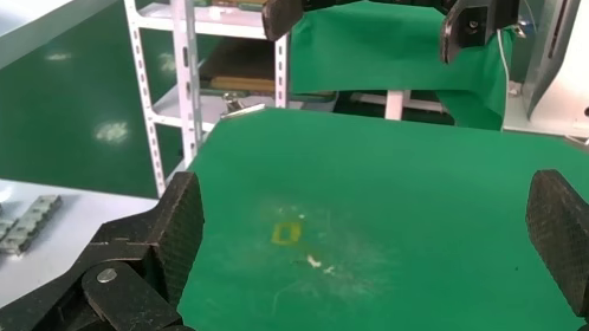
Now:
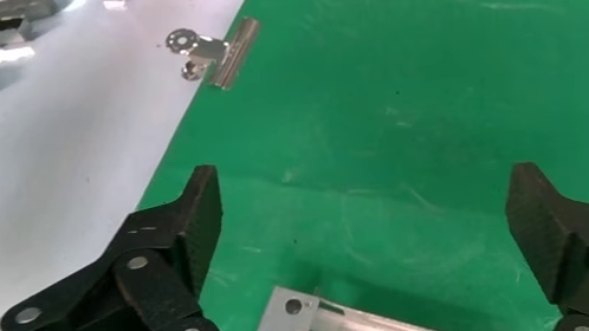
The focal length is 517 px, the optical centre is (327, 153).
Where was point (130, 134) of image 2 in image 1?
out of view
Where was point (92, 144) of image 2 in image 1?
out of view
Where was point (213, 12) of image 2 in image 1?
hidden
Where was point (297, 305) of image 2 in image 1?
out of view
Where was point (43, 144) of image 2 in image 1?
out of view
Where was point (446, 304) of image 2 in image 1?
out of view
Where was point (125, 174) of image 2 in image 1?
out of view
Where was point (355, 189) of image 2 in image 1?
out of view
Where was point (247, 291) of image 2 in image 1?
out of view
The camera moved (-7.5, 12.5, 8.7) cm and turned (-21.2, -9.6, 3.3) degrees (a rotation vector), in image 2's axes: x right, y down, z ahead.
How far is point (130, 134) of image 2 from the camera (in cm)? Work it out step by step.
Same point in image 1: out of view, so can't triangulate
Depth ~ 51.4 cm
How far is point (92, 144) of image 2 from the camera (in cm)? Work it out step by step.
Same point in image 1: out of view, so can't triangulate
Depth ~ 51.1 cm
